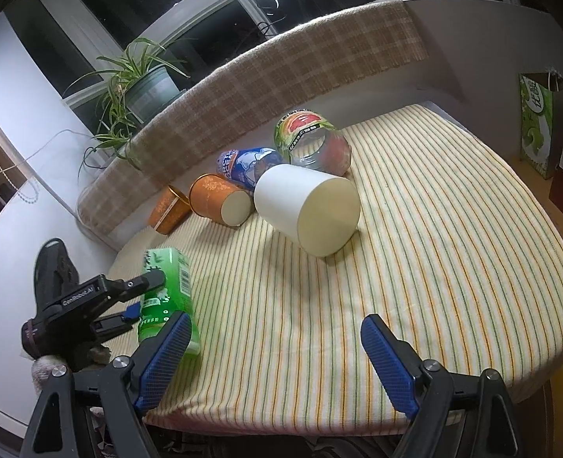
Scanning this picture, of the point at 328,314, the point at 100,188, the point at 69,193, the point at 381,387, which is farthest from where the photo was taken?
the point at 69,193

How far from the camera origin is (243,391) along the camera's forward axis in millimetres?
172

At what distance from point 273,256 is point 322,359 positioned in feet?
0.43

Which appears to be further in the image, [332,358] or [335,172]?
[335,172]

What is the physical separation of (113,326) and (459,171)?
1.417 feet

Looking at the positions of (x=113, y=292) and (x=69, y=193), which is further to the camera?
(x=69, y=193)

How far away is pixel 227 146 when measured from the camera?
442 millimetres

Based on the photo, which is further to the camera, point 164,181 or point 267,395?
point 164,181

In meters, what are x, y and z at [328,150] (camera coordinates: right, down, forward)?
(0.056, -0.094, 0.273)

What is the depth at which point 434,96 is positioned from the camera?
0.35 metres

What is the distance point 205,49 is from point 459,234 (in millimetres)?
1256

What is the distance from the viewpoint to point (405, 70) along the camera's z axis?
32.6 cm

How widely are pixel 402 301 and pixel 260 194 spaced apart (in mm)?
168

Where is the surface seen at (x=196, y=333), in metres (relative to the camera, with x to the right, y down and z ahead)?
(-0.091, 0.111, 0.229)

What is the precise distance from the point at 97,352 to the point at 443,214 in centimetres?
36.8

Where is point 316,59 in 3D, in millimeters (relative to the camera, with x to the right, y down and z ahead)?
(60, -284, 328)

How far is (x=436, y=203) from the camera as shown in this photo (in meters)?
0.20

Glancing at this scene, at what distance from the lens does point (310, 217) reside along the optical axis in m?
0.19

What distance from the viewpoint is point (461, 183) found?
197 mm

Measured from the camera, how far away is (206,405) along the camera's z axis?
0.17m

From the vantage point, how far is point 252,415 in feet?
0.50

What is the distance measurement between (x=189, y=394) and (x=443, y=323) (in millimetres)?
240

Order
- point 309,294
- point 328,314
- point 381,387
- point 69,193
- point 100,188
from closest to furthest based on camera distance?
1. point 381,387
2. point 328,314
3. point 309,294
4. point 100,188
5. point 69,193
